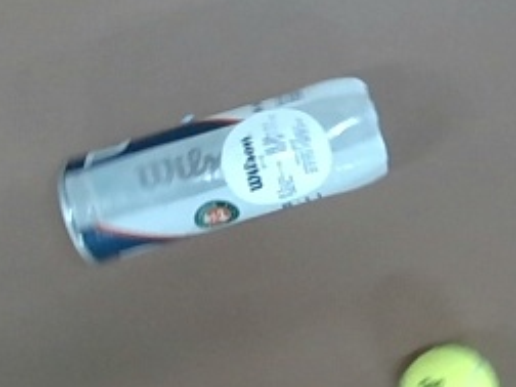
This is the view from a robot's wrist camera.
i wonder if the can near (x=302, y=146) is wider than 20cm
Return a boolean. False
